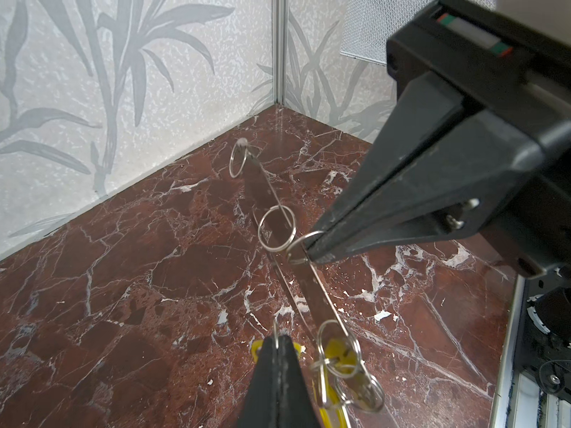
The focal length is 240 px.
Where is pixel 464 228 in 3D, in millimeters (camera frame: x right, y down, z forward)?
(78, 6, 108)

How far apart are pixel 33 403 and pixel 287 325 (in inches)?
12.97

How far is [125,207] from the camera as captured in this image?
1.623 ft

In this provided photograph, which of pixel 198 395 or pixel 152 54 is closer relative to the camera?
pixel 198 395

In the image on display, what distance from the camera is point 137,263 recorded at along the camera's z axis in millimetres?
413

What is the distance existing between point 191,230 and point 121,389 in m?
0.245

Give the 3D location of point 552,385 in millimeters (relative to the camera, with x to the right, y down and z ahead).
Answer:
(339, 203, 316)

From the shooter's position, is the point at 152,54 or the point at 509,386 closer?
the point at 509,386

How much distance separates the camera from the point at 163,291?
0.384 meters

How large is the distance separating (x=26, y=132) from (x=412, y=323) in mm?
697

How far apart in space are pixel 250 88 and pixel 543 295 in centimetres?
78.5

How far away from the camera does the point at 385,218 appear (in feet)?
0.297

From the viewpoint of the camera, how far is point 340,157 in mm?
627

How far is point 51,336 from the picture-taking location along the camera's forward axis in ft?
1.104

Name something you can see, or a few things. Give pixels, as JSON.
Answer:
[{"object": "keyring", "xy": [291, 228]}]

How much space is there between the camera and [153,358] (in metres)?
0.325

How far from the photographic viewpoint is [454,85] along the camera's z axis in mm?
85

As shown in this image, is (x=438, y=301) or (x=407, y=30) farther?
(x=438, y=301)
